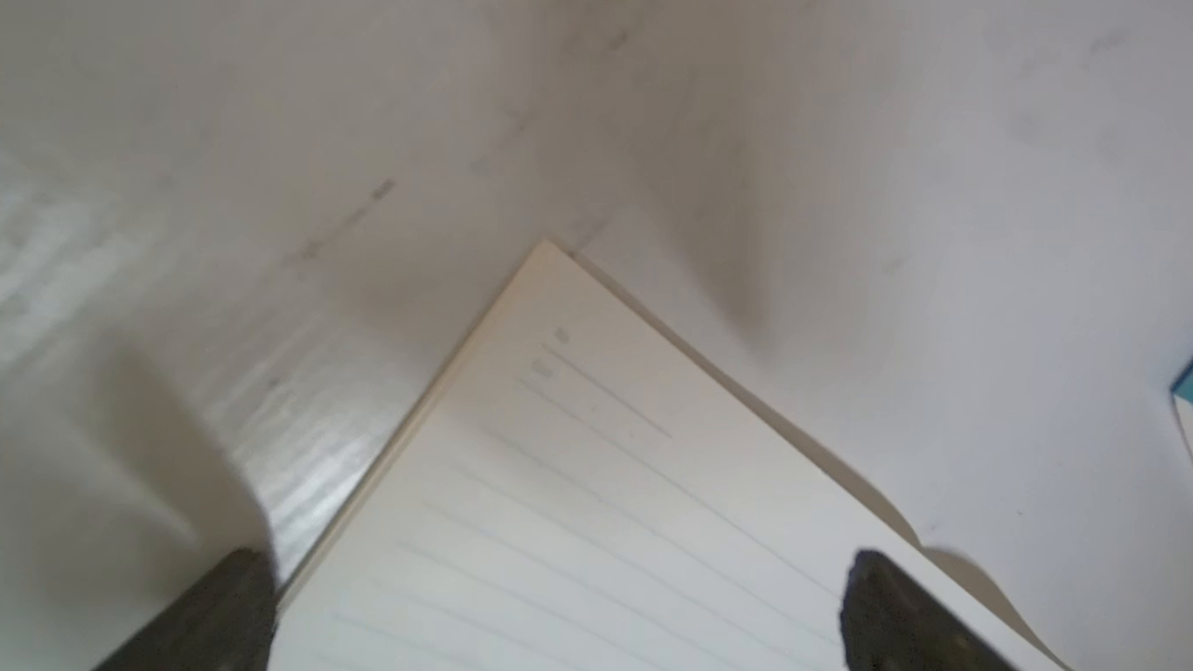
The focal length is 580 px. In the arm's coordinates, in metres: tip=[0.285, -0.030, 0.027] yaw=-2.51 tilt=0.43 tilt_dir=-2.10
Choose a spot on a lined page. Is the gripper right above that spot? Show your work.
Lined page: pixel (563, 601)
Going straight down, the gripper lands at: (520, 497)
Offset right in the image ≈ 0.009 m
Offset up in the image ≈ -0.028 m
Image right, in the arm's axes = (cos(yaw), sin(yaw)) = (cos(-2.51), sin(-2.51)) = (-0.807, -0.590)
Image up, in the arm's axes = (-sin(yaw), cos(yaw)) = (0.590, -0.807)
Move = offset right × image right + offset up × image up = 0.009 × (-0.807, -0.590) + (-0.028) × (0.590, -0.807) = (-0.024, 0.017) m
New position = tip + move = (0.285, -0.030) + (-0.024, 0.017) = (0.261, -0.013) m
Distance to move = √((-0.024)² + 0.017²) = 0.029 m
Lined up (within 0.02 m)? 0.029 ≥ 0.02, so no
